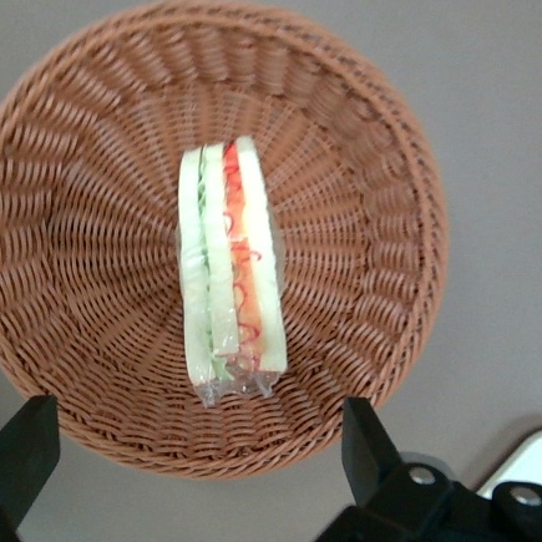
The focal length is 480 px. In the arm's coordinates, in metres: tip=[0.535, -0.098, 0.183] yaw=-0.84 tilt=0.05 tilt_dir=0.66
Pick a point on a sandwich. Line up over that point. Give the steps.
Sandwich: pixel (231, 262)
Spot straight below the gripper: (213, 344)
Offset right in the image ~ 0.009 m
Offset up in the image ~ 0.035 m
Image right, in the arm's axes = (cos(yaw), sin(yaw)) = (cos(-0.84), sin(-0.84)) = (0.667, -0.745)
Image up, in the arm's axes = (-sin(yaw), cos(yaw)) = (0.745, 0.667)
Move = offset right * image right + offset up * image up = 0.009 * (0.667, -0.745) + 0.035 * (0.745, 0.667) = (0.032, 0.017) m
Goal = tip + move = (0.535, -0.098) + (0.032, 0.017) = (0.567, -0.081) m
Length of the move = sqrt(0.032**2 + 0.017**2) = 0.036 m
Lined up already (within 0.02 m)? 0.036 >= 0.02, so no
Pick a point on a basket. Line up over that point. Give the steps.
Basket: pixel (64, 156)
Spot straight below the gripper: (213, 344)
Offset right in the image ~ -0.102 m
Offset up in the image ~ 0.095 m
Image right, in the arm's axes = (cos(yaw), sin(yaw)) = (cos(-0.84), sin(-0.84)) = (0.667, -0.745)
Image up, in the arm's axes = (-sin(yaw), cos(yaw)) = (0.745, 0.667)
Move = offset right * image right + offset up * image up = -0.102 * (0.667, -0.745) + 0.095 * (0.745, 0.667) = (0.003, 0.139) m
Goal = tip + move = (0.535, -0.098) + (0.003, 0.139) = (0.538, 0.041) m
Length of the move = sqrt(0.003**2 + 0.139**2) = 0.139 m
Lined up already (within 0.02 m)? 0.139 >= 0.02, so no
